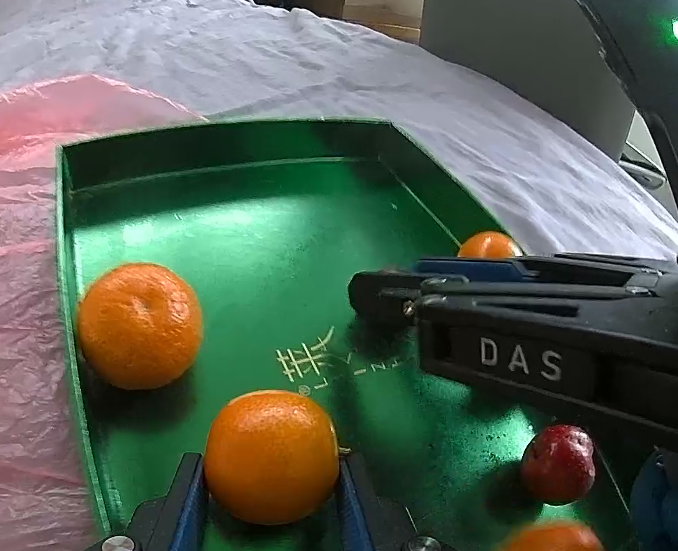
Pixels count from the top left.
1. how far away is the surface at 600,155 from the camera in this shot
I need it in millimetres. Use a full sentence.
The camera sees the surface at 600,155 at a depth of 456 mm.
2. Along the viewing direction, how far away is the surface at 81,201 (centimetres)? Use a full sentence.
The surface at 81,201 lies at roughly 21.0 cm from the camera.
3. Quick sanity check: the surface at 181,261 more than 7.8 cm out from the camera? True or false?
True
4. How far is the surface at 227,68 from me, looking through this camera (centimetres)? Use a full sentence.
The surface at 227,68 lies at roughly 43.5 cm from the camera.
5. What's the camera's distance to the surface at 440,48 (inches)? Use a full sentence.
From the viewpoint of this photo, the surface at 440,48 is 25.4 in away.
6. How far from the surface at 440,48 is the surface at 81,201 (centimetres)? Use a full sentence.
The distance separating the surface at 81,201 and the surface at 440,48 is roughly 64.2 cm.
